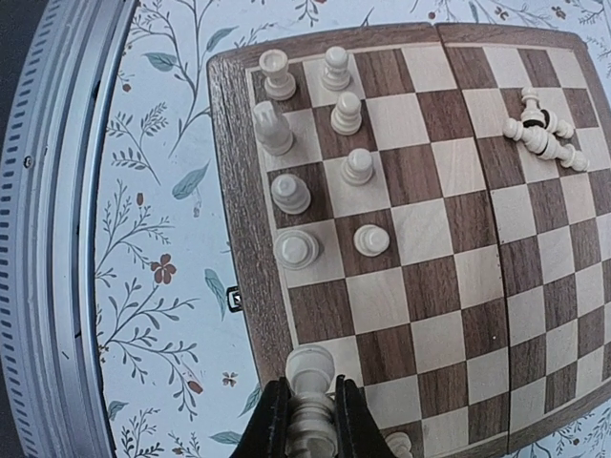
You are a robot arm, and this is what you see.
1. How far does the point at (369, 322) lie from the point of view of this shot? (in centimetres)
16.1
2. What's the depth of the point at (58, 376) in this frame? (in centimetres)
18.9
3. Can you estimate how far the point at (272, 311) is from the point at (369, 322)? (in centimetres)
5.1
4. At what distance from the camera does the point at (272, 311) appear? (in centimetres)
16.4
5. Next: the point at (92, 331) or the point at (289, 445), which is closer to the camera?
point at (289, 445)
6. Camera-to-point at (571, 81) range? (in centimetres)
16.4
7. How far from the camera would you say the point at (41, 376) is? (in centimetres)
18.8
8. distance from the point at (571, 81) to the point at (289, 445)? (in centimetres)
26.7
